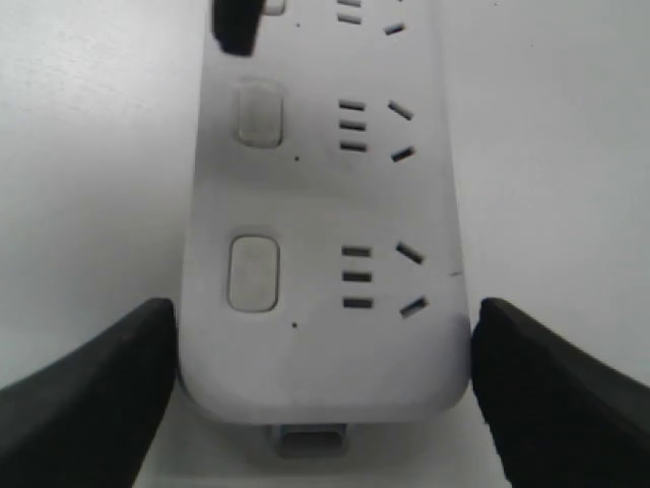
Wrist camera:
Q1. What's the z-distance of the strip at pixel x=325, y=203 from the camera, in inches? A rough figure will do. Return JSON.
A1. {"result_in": 5}

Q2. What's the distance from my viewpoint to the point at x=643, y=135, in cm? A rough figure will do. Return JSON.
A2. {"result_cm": 21}

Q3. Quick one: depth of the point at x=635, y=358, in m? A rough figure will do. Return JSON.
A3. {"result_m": 0.17}

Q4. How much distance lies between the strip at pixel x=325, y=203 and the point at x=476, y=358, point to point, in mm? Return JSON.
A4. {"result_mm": 51}

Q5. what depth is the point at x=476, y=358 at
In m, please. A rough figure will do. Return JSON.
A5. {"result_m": 0.10}

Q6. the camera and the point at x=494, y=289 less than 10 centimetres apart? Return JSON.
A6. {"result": false}

